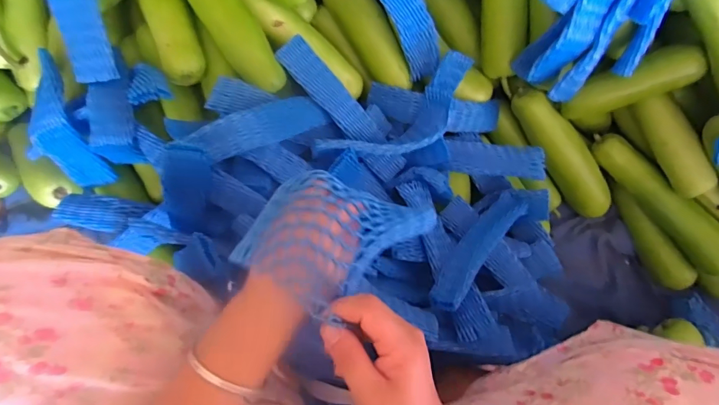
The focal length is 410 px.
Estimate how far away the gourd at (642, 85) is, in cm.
59.7
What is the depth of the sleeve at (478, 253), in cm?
58.0
